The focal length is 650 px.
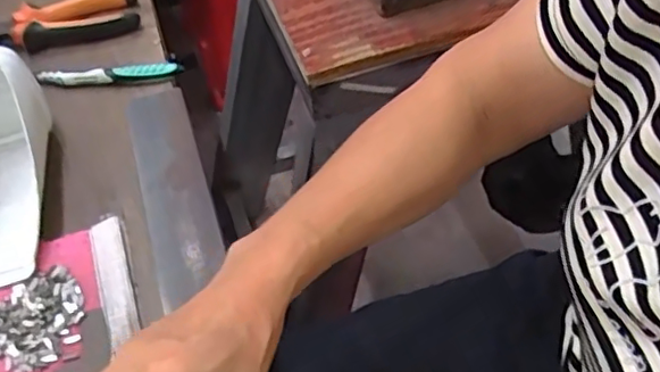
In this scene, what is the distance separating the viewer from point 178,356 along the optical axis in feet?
1.03

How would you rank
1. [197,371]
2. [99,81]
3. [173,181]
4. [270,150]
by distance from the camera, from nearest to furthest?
[197,371], [173,181], [99,81], [270,150]

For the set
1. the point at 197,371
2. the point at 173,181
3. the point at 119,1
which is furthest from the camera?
the point at 119,1

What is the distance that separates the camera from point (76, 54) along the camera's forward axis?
0.57 meters

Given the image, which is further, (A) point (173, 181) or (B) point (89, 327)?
(A) point (173, 181)

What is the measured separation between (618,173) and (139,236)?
0.31 m

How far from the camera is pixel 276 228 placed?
1.265 ft

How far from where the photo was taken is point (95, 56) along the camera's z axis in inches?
22.49

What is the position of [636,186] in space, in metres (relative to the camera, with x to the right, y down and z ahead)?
(0.138, 0.000, 0.305)

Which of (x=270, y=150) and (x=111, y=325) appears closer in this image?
(x=111, y=325)

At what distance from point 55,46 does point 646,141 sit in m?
0.50

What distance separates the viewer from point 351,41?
24.36 inches

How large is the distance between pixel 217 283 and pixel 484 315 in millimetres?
253

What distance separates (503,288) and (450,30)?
0.801 ft

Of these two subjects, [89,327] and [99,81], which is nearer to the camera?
[89,327]

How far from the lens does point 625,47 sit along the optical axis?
0.31 metres

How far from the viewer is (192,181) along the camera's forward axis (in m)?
0.47

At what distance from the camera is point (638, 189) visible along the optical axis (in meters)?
0.30

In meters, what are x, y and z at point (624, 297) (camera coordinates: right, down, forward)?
(0.133, 0.051, 0.309)

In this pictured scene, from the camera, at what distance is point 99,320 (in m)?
0.41

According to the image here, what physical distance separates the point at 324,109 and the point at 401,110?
21.1 centimetres

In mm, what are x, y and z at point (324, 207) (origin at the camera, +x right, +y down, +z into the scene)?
(-4, 13, 389)
